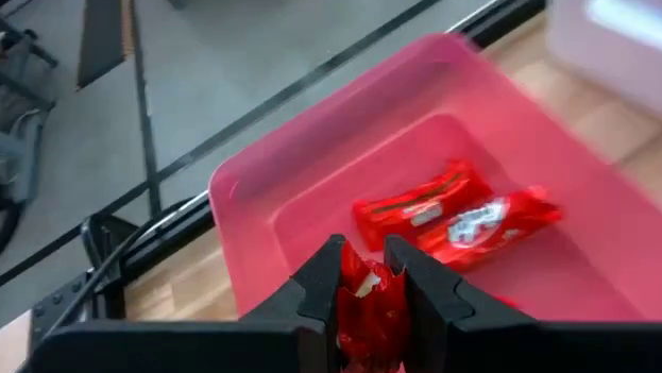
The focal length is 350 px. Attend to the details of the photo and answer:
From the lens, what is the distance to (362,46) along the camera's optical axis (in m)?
1.594

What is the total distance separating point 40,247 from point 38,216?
0.231 metres

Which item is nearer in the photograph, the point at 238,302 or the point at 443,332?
the point at 443,332

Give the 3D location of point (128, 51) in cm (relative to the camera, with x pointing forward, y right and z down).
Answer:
(240.2, -141.7, -94.3)

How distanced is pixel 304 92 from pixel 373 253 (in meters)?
1.444

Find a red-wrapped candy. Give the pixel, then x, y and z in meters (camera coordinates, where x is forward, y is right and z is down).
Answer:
(370, 303), at (0.075, 0.009, 0.026)

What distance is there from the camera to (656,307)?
161 millimetres

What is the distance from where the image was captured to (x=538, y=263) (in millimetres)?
195

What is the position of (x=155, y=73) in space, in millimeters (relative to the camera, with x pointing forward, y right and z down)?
(2136, -1087, -699)

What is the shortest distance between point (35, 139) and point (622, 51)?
9.594 feet

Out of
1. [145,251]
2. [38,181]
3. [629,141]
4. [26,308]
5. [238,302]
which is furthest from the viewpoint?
[38,181]

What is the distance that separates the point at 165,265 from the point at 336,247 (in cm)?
25.3

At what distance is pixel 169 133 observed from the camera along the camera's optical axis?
1.811 metres

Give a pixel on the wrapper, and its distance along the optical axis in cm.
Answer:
[361, 281], 7.9 cm

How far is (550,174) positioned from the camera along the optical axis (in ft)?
0.609

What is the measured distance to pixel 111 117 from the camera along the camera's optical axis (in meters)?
2.086

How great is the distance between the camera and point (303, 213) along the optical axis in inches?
10.56

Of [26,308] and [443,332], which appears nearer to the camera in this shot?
[443,332]

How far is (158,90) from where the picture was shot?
2038 mm
